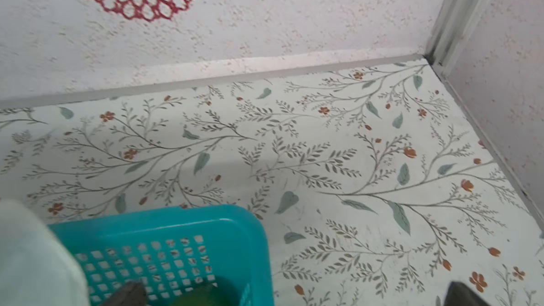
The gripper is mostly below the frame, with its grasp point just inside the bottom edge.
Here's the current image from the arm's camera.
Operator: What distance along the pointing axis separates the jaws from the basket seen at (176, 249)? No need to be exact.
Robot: Around 11 cm forward.
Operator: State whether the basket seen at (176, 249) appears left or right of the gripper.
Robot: It's left for the basket seen at (176, 249).
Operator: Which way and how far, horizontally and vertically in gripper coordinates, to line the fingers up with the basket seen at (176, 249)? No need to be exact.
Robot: It's 9 cm left and 10 cm down.
